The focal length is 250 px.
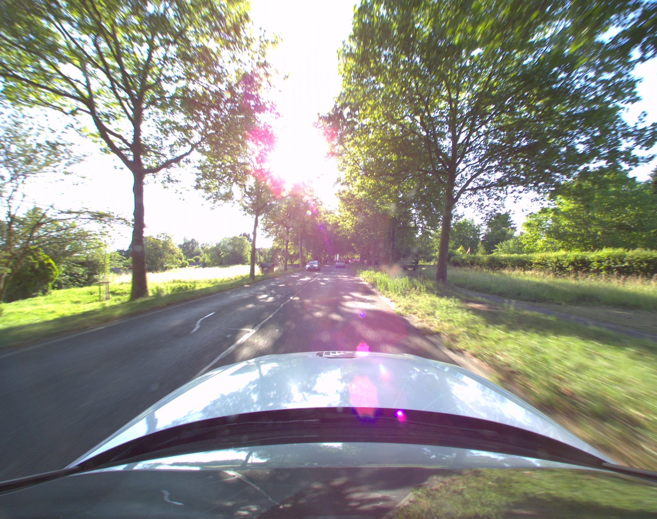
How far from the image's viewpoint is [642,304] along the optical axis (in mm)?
11950

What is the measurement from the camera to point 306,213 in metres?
32.7

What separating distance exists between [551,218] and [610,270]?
995cm

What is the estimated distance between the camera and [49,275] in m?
19.9

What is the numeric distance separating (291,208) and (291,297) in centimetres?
2307

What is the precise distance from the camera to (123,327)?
5726 millimetres

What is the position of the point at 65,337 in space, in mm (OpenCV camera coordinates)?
(-5403, 1586, 4956)

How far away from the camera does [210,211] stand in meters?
19.3

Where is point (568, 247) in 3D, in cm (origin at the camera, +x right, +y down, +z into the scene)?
(2427, -110, 2530)

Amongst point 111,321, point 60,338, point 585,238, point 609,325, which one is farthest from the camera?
point 585,238

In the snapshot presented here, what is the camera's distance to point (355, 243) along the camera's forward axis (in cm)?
6201

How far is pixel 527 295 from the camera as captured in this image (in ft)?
49.4

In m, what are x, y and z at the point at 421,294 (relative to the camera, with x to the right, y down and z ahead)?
(3.18, 1.28, 8.87)

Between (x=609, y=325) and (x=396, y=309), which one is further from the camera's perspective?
(x=609, y=325)

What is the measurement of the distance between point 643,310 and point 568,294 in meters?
3.05

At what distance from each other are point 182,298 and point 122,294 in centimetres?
1707

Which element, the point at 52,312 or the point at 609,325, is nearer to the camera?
the point at 609,325

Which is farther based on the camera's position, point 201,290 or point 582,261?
point 582,261

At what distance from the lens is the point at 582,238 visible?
22.2 meters

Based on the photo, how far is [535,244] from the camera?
2745 centimetres

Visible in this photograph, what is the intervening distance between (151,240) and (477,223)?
7517 centimetres

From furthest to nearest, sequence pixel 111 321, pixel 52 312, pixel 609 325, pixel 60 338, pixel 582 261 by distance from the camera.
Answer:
pixel 582 261 → pixel 52 312 → pixel 609 325 → pixel 111 321 → pixel 60 338

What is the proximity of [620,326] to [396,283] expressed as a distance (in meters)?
8.17
